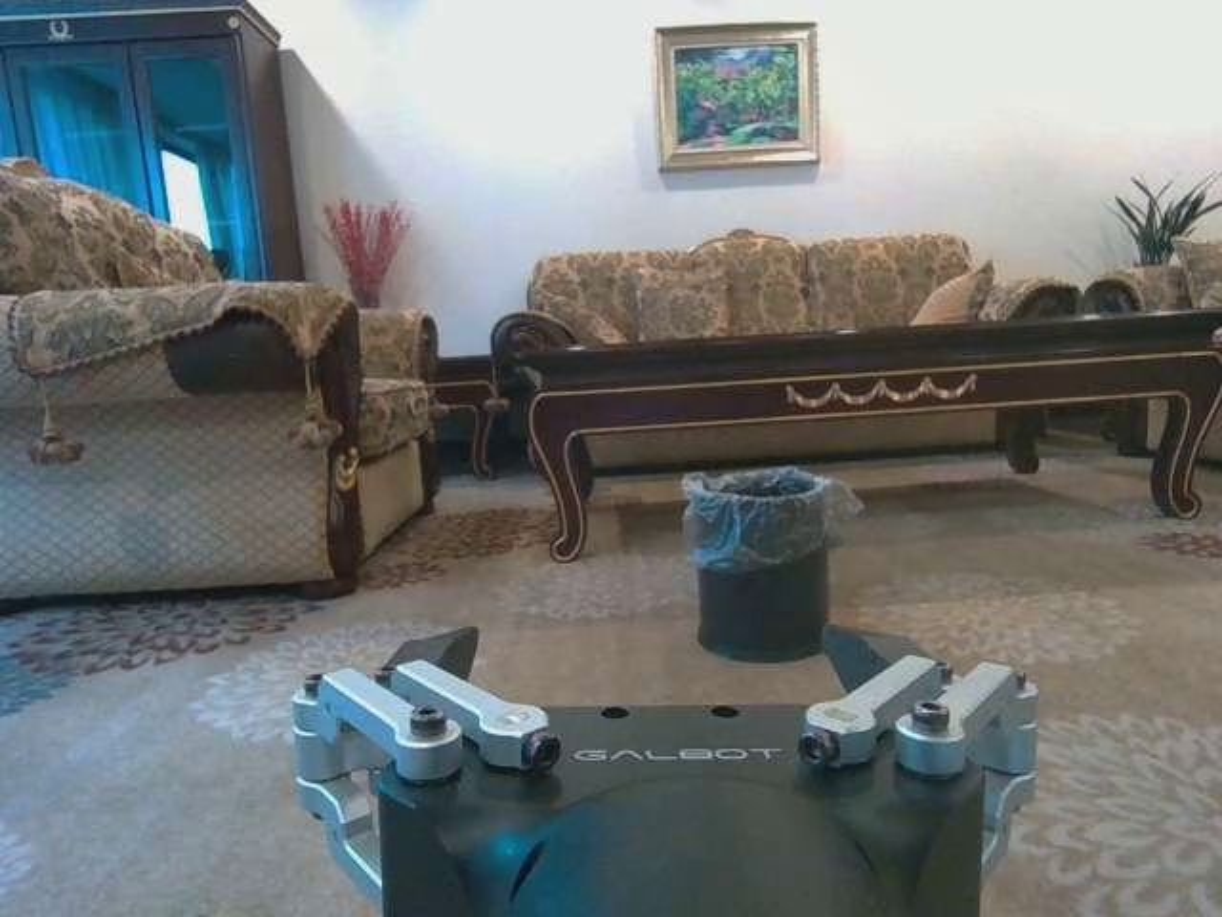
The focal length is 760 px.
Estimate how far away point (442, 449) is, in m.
3.374
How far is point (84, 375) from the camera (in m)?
1.409
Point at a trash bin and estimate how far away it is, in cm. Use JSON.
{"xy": [757, 526], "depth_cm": 116.3}
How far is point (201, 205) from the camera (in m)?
3.361
